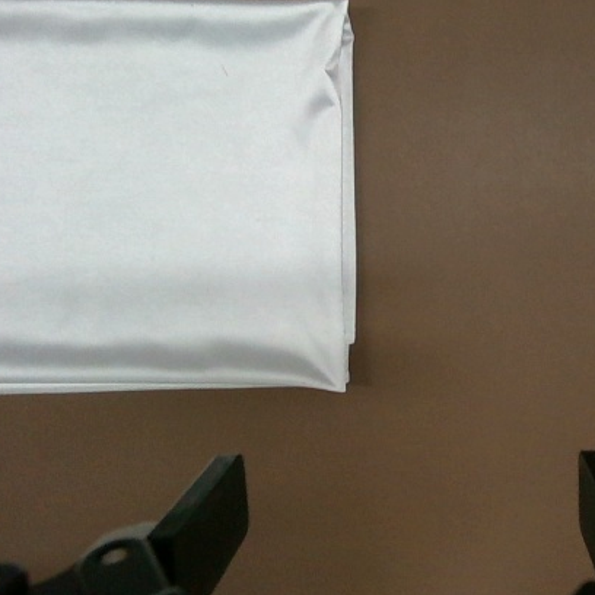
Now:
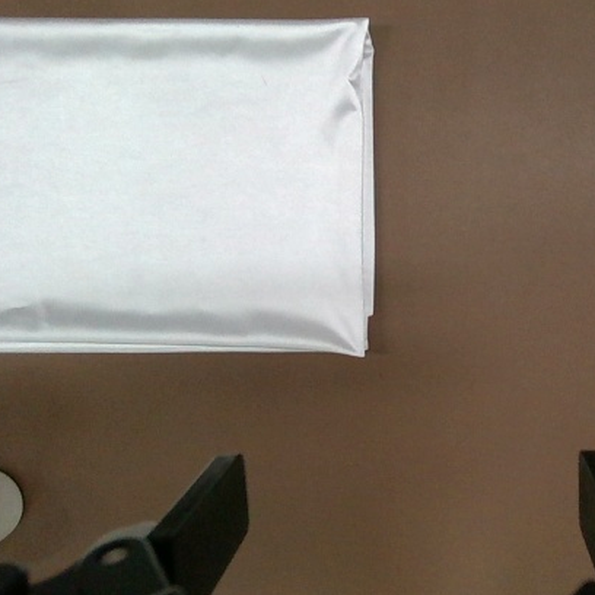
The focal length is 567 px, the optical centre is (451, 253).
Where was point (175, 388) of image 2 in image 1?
[120, 433]
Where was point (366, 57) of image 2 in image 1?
[345, 44]
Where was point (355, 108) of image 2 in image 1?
[332, 103]
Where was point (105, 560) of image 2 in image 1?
on the gripper
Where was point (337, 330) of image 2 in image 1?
[313, 361]
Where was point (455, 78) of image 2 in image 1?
[447, 69]
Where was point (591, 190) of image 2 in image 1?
out of view
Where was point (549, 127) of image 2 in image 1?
[553, 126]
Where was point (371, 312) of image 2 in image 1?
[352, 340]
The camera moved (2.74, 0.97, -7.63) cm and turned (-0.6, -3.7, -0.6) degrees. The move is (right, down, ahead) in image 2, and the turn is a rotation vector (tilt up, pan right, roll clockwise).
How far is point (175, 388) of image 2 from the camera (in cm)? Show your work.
In image 1: (120, 433)
Lens distortion: small
Corrected for the turn = (120, 433) rotated by (0.6, 3.7, 0.6) degrees = (167, 417)
Disparity in y = 417 - 388 = 29 px
Pixels from centre = 417 - 253 = 164 px
Depth = (focal length * move down - pixels from centre * move ahead) / disparity = (567 * 0.97 - 164 * (-7.63)) / 29 = (549.99 - (-1251.32)) / 29 = 1801.31 / 29 = 62.1 cm
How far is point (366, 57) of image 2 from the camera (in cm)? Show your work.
In image 1: (345, 44)
Lens distortion: small
Corrected for the turn = (345, 44) rotated by (0.6, 3.7, 0.6) degrees = (384, 38)
Disparity in y = 38 - 57 = -19 px
Pixels from centre = 38 - 253 = -215 px
Depth = (focal length * move down - pixels from centre * move ahead) / disparity = (567 * 0.97 - (-215) * (-7.63)) / (-19) = (549.99 - 1640.45) / (-19) = -1090.46 / (-19) = 57.4 cm
